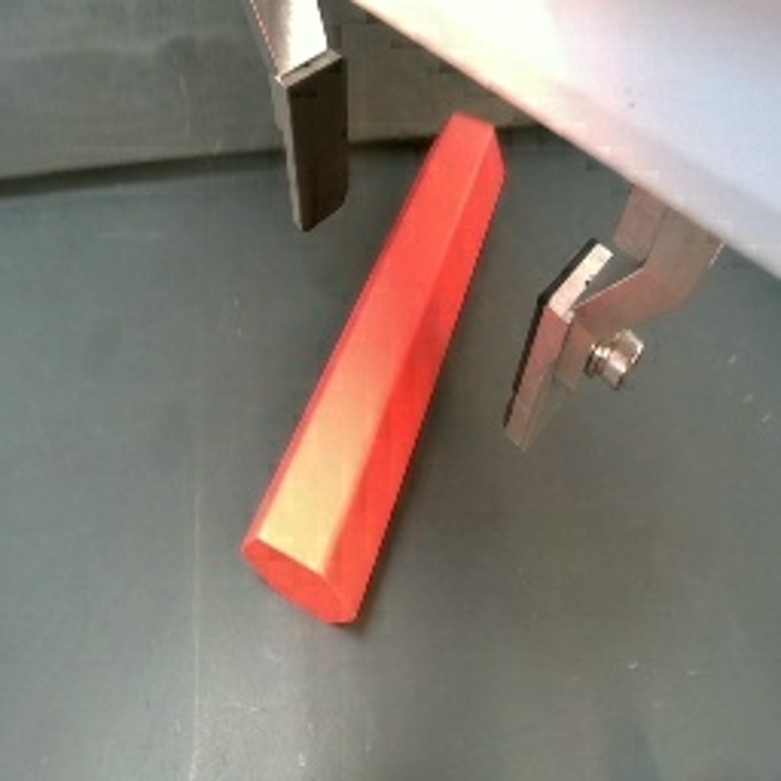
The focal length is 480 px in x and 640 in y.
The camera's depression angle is 53 degrees.
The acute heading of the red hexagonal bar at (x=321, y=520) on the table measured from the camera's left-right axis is 67 degrees.
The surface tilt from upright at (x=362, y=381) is 89 degrees.
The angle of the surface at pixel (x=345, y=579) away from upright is 24 degrees.
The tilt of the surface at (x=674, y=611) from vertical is 90 degrees.
